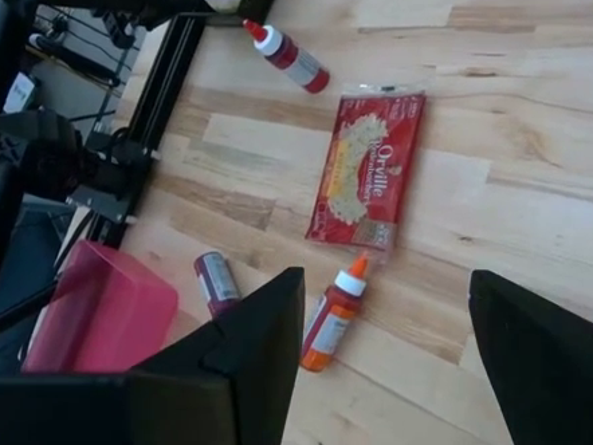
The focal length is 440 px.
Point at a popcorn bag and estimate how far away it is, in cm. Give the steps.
Pixel: (372, 144)
Edge pixels: (349, 244), (384, 87)
Span in pixels = √((384 − 349)² + (244 − 87)²) = 161 px
Physical span ≈ 17.0 cm
Distance from the camera = focal length × physical span ÷ span in pixels = 440 × 17.0 ÷ 161 = 46.5 cm
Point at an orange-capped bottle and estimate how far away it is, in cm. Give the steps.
Pixel: (337, 308)
Edge pixels: (304, 368), (365, 256)
Span in pixels = √((365 − 304)² + (368 − 256)²) = 128 px
Physical span ≈ 11.6 cm
Distance from the camera = focal length × physical span ÷ span in pixels = 440 × 11.6 ÷ 128 = 39.9 cm
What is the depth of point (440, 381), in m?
0.361
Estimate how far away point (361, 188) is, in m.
0.433
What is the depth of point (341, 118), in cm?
47.4
